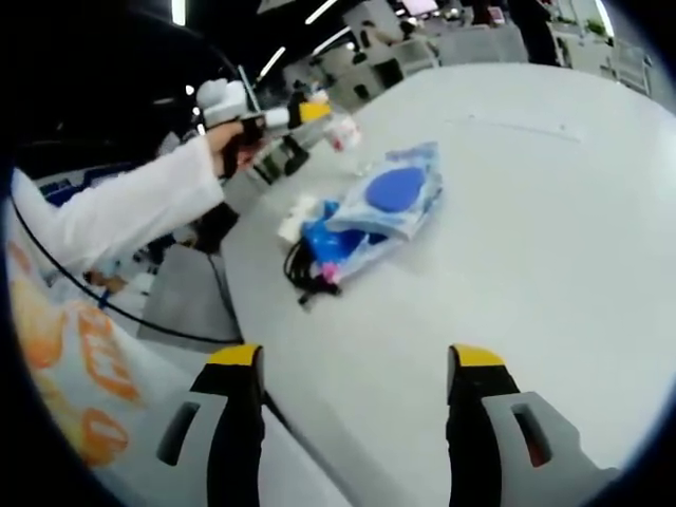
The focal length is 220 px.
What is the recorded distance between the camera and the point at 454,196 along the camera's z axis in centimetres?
26.3

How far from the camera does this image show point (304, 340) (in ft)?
0.827

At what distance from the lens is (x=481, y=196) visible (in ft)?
0.787

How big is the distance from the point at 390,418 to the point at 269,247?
0.372m

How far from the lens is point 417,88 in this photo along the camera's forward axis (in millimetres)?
617

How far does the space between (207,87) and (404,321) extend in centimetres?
38.3

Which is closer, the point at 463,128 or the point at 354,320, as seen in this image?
the point at 354,320

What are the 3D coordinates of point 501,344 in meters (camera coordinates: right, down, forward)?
(0.127, 0.081, 0.142)

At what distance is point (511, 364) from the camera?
0.415ft

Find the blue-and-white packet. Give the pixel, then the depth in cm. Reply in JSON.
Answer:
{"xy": [386, 201], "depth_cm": 27.7}

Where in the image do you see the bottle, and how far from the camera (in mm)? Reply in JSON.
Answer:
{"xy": [341, 129], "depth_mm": 342}

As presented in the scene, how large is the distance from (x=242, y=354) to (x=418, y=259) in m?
0.201

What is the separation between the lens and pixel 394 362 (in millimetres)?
185

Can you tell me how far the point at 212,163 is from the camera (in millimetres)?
256

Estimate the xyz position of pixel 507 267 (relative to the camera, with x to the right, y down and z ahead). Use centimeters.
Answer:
(15.3, 1.9, 17.7)

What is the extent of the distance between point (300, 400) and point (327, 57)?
507.1cm

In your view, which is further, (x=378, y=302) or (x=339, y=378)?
(x=378, y=302)

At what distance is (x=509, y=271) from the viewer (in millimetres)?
173

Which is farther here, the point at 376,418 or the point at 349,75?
the point at 349,75
